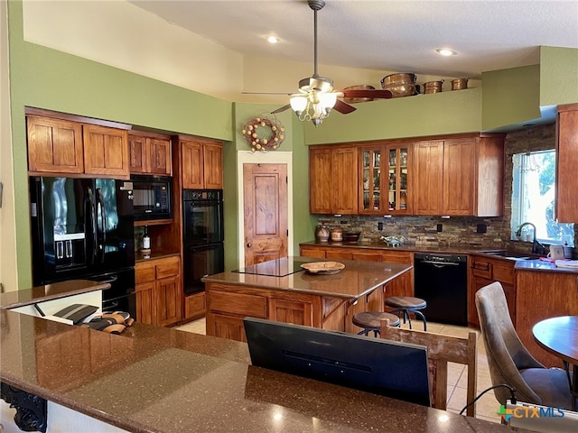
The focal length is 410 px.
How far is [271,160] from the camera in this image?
559cm

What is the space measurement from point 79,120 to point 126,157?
595 millimetres

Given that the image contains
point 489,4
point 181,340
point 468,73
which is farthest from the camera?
point 468,73

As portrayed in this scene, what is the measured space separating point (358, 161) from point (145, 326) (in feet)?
13.7

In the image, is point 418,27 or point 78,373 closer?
point 78,373

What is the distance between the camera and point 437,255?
16.0ft

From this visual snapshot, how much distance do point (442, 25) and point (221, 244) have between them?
3.66 metres

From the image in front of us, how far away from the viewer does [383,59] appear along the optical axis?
4.77m

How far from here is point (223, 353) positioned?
1672mm

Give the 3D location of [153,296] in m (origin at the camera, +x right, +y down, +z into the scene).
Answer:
(-1.52, 0.89, 4.58)

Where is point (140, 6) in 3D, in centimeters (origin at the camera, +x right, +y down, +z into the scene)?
(-165, -233, 455)

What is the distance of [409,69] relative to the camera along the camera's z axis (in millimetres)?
5160

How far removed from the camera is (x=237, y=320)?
126 inches

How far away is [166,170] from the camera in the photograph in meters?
4.89

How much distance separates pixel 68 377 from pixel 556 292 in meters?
3.95

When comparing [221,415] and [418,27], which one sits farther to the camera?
[418,27]

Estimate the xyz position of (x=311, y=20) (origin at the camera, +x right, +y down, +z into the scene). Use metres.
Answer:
(0.21, -1.85, 3.86)

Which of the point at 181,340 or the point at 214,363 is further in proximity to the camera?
the point at 181,340

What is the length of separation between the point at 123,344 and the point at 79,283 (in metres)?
1.17

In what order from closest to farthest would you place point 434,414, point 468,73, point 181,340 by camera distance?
point 434,414
point 181,340
point 468,73

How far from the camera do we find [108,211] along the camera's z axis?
3.84 m

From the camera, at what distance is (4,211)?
322cm

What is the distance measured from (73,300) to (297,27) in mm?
3351
